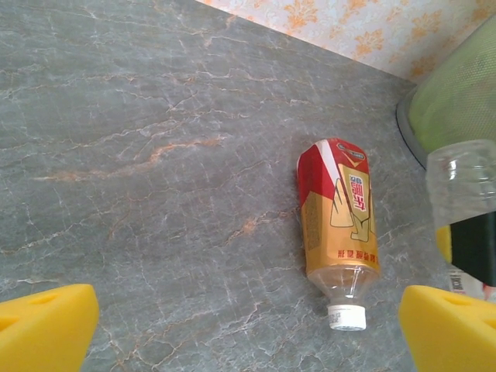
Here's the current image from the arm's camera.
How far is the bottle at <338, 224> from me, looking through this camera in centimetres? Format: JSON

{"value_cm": 27.1}

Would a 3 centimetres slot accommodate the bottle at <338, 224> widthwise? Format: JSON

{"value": false}

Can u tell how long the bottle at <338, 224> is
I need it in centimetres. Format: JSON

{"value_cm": 18.1}

